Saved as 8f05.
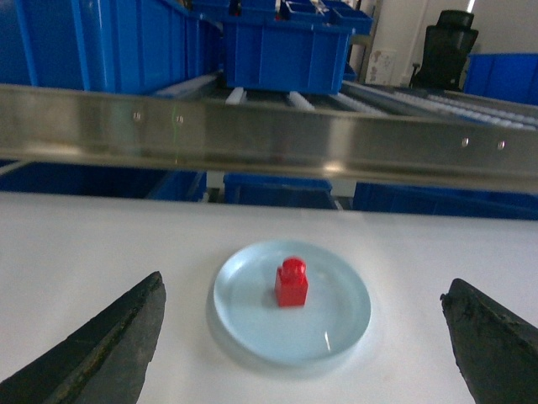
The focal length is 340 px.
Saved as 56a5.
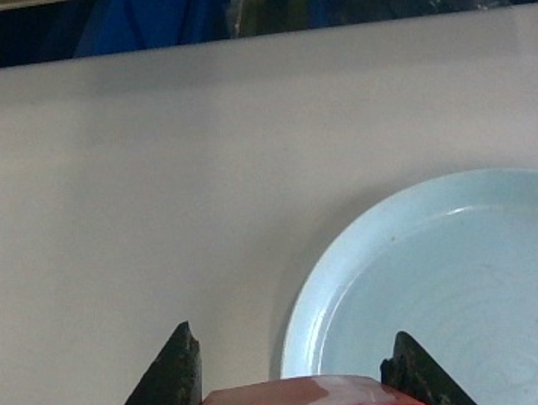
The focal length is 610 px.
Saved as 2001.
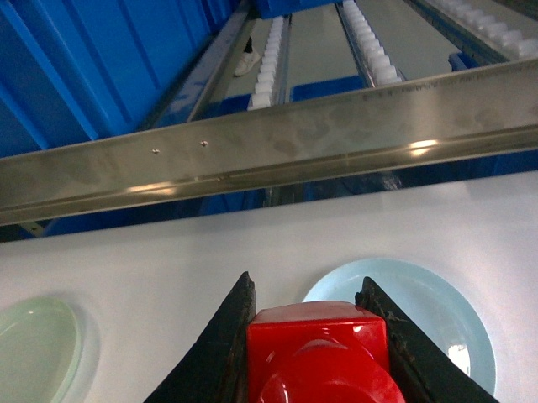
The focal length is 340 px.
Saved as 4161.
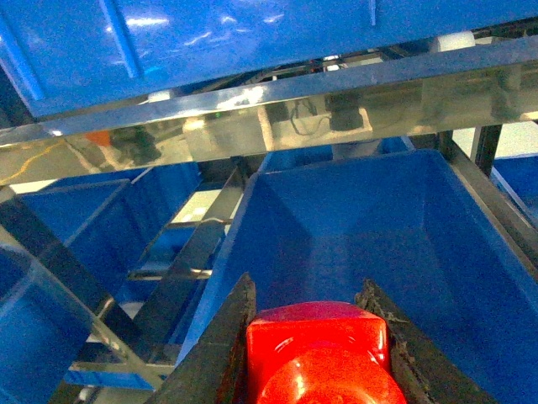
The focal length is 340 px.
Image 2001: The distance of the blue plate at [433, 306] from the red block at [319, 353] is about 32.3 cm.
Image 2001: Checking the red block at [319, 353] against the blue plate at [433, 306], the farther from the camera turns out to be the blue plate.
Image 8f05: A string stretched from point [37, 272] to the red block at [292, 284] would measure 31.1 cm.
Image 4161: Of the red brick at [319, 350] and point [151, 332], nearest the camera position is the red brick at [319, 350].
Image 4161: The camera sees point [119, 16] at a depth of 25.0 cm.
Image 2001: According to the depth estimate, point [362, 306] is 9.1 cm from the camera.
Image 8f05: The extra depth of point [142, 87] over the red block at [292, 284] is 19.2 cm.
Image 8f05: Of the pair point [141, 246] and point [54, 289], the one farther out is point [141, 246].
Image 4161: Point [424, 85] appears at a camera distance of 19.9 cm.
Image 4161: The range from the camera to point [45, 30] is 27.1 cm.
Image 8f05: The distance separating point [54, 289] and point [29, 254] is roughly 8.3 cm.
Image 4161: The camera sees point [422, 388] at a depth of 6.1 cm.
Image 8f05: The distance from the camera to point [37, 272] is 40.7 cm.
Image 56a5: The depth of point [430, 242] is 27.4 cm.
